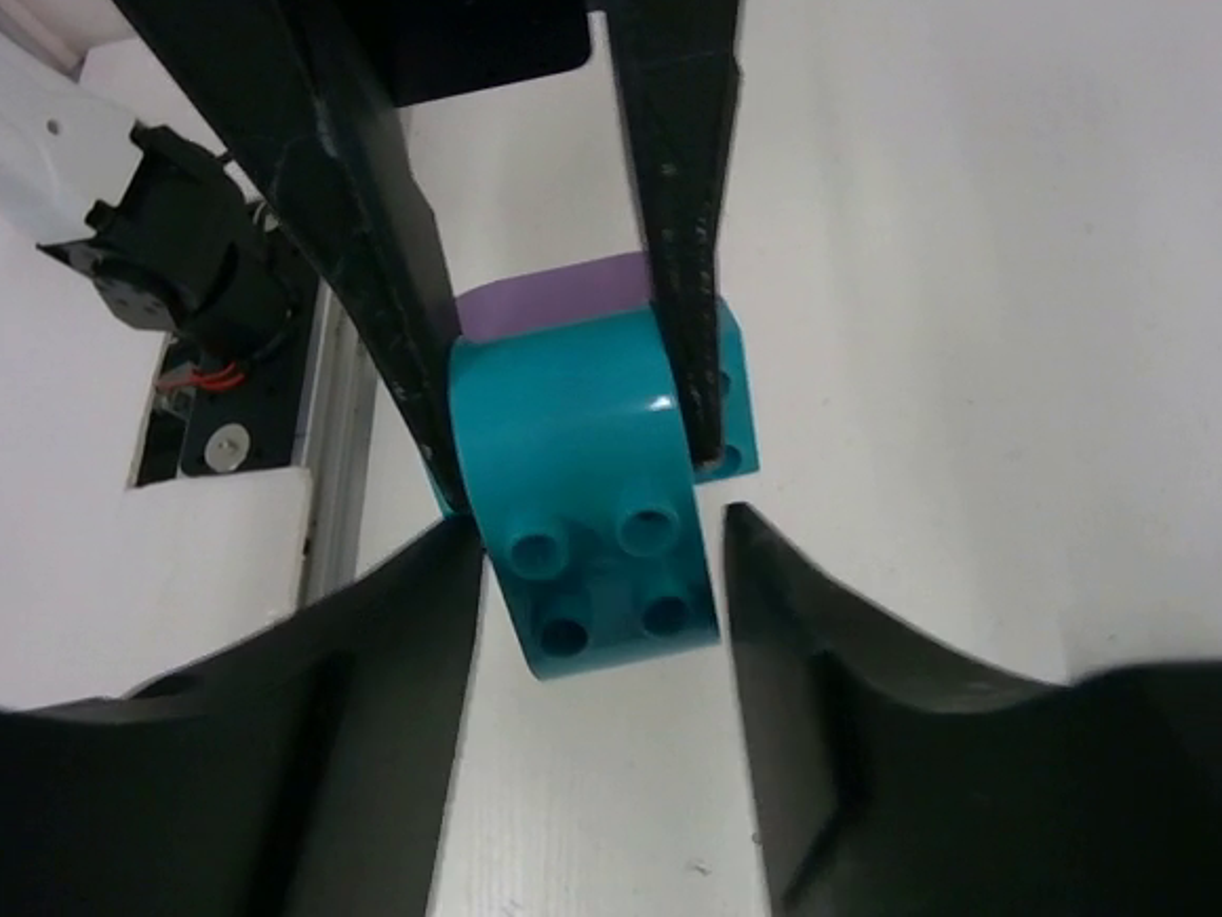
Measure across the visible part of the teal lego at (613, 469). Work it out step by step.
Physical size ≈ 5.5 cm
Edges: (585, 322), (649, 656)
Apparent size = √((649 - 585)² + (656 - 322)²) = 340 px
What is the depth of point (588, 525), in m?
0.124
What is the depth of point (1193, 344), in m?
0.391
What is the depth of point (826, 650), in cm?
8.2
